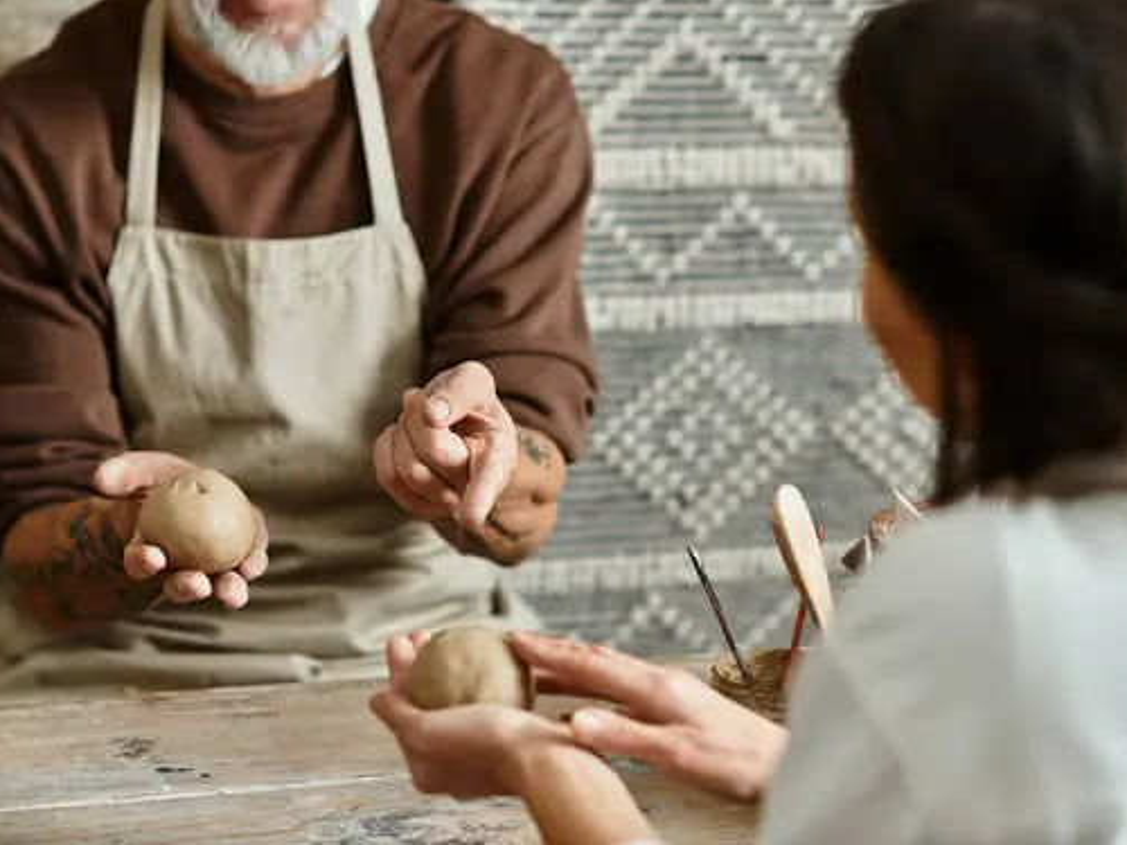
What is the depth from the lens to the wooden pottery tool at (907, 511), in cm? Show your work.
Edge pixels: (897, 487), (902, 529)
Actual size across the view ≈ 2.8 cm
Apparent size = √((902 - 897)² + (529 - 487)²) = 42 px
Focal length ≈ 1800 px
Distance from the camera = focal length · actual size / apparent size = 1800 · 2.8 / 42 = 120.0 cm
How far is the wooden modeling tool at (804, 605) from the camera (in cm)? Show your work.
Edge pixels: (821, 525), (787, 682)
Actual size across the view ≈ 11.2 cm
Apparent size = √((821 - 787)² + (682 - 525)²) = 161 px
Distance from the camera = focal length · actual size / apparent size = 1800 · 11.2 / 161 = 125.2 cm
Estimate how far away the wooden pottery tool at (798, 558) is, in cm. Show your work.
Edge pixels: (779, 485), (828, 629)
Actual size across the view ≈ 9.9 cm
Apparent size = √((828 - 779)² + (629 - 485)²) = 152 px
Distance from the camera = focal length · actual size / apparent size = 1800 · 9.9 / 152 = 117.2 cm
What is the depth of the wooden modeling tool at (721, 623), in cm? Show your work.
Edge pixels: (689, 545), (751, 685)
Actual size across the view ≈ 10.8 cm
Apparent size = √((751 - 689)² + (685 - 545)²) = 153 px
Distance from the camera = focal length · actual size / apparent size = 1800 · 10.8 / 153 = 127.1 cm
